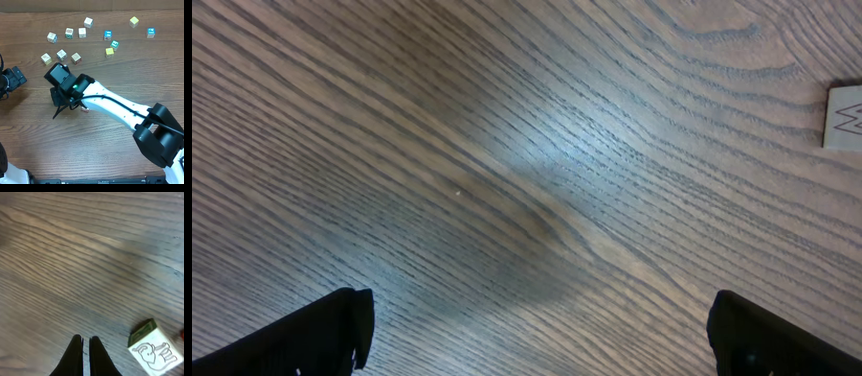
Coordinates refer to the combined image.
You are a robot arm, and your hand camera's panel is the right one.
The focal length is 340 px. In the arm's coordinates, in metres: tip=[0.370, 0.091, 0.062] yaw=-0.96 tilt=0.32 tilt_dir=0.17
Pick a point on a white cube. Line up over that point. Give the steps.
White cube: pixel (844, 118)
Spot straight below the gripper: (505, 235)
Error right in the image ≈ 0.164 m
Error up in the image ≈ 0.058 m
Image right, in the arm's axes = (cos(yaw), sin(yaw)) = (cos(-0.96), sin(-0.96)) = (0.574, -0.819)
Image up, in the arm's axes = (-sin(yaw), cos(yaw)) = (0.819, 0.574)
Move = error right × image right + error up × image up = 0.164 × (0.574, -0.819) + 0.058 × (0.819, 0.574) = (0.142, -0.101) m
Goal = tip + move = (0.370, 0.091) + (0.142, -0.101) = (0.512, -0.010) m
Distance to move = √(0.142² + (-0.101)²) = 0.174 m
Lined up before moving (within 0.02 m)? 0.174 ≥ 0.02, so no
